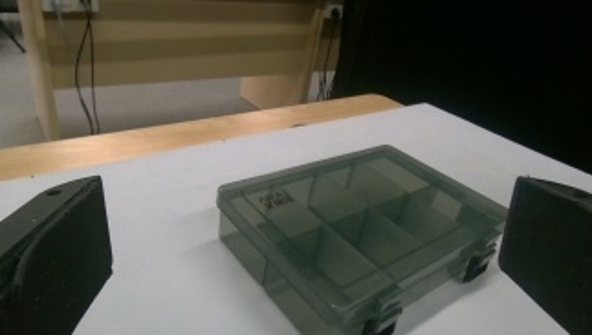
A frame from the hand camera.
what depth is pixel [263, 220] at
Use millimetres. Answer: 271 millimeters
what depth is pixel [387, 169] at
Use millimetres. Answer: 376 millimeters
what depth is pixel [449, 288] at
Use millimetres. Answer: 310 millimeters
